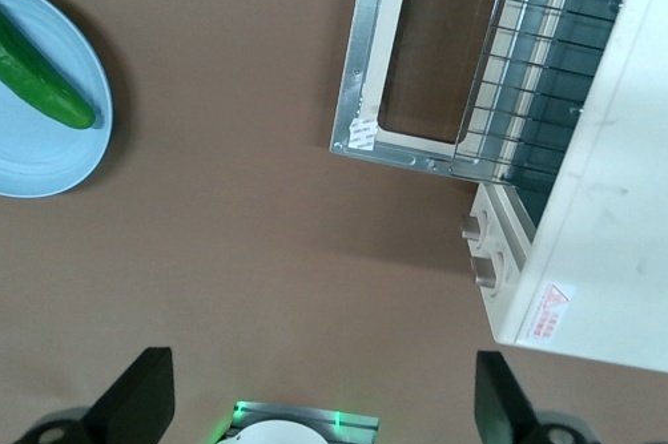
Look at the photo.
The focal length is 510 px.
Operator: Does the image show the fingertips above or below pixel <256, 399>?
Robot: The fingertips appear above pixel <256, 399> in the image.
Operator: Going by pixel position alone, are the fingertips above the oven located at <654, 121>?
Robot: No.
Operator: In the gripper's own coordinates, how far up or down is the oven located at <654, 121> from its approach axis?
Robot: Move 0.065 m up.
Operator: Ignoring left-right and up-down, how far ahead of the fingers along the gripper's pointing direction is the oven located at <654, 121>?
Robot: About 0.167 m, forward only.
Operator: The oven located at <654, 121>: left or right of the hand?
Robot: Pretty sure it's right.
